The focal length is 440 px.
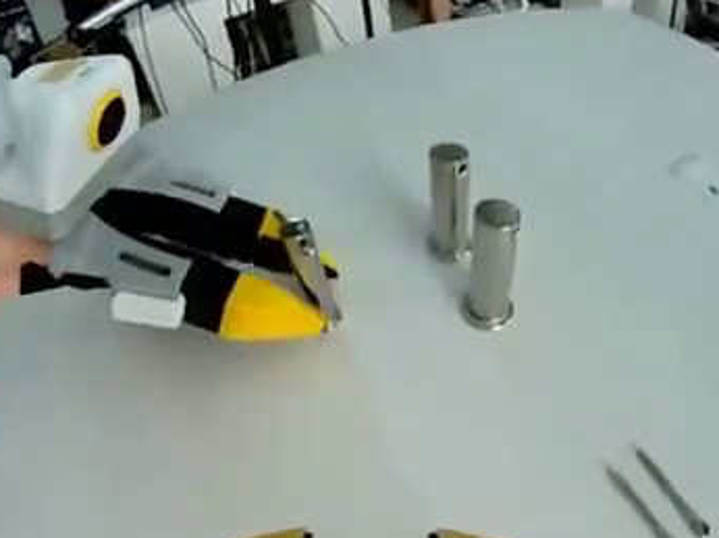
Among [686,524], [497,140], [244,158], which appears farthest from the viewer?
[244,158]

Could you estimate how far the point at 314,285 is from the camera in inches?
7.97

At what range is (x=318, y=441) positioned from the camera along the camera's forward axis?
0.597 feet

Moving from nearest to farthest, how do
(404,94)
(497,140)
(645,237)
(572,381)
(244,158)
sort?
1. (572,381)
2. (645,237)
3. (497,140)
4. (244,158)
5. (404,94)

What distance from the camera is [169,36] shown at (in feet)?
5.137

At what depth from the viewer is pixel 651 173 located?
0.951 feet

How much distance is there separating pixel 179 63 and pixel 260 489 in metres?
1.948

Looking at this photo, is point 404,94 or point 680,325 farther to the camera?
point 404,94

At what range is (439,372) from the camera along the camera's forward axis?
198 millimetres

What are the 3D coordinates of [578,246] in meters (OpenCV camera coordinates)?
(0.132, -0.018, 0.242)

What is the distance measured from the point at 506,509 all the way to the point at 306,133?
0.334m

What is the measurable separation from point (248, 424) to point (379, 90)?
0.357 meters

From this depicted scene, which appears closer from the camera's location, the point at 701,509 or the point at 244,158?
the point at 701,509

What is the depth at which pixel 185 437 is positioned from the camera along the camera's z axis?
0.625 ft

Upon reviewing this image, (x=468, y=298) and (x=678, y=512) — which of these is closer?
(x=678, y=512)

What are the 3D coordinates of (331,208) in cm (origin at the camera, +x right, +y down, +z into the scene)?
(-1.9, -4.1, 29.5)

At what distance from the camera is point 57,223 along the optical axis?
0.149 metres

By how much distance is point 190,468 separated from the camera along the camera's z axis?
17.9 centimetres

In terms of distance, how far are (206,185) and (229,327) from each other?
0.268 ft

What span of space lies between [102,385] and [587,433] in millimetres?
258

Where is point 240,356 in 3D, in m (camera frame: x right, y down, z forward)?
(-0.062, 0.045, 0.220)

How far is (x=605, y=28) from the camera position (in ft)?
1.955

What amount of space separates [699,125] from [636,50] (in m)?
0.254
